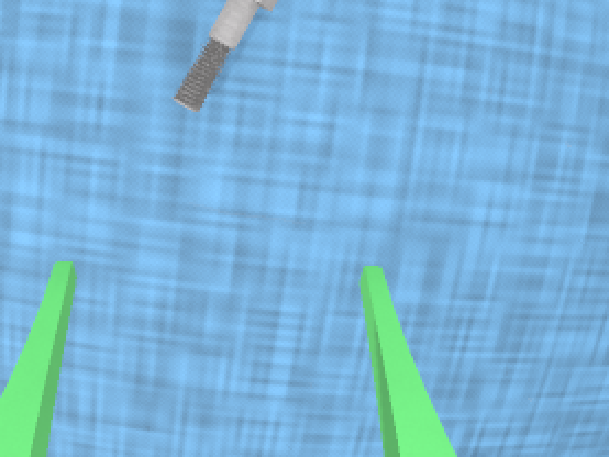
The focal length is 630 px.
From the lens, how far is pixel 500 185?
26.3 centimetres

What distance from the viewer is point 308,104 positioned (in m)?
0.245

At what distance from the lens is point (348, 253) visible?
0.264 metres

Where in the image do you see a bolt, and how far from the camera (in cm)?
(227, 34), 22.0 cm

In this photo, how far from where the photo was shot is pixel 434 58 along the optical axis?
0.245 meters

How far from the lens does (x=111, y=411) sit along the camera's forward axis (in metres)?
0.277

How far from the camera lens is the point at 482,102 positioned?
252mm

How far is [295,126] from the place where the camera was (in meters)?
0.247
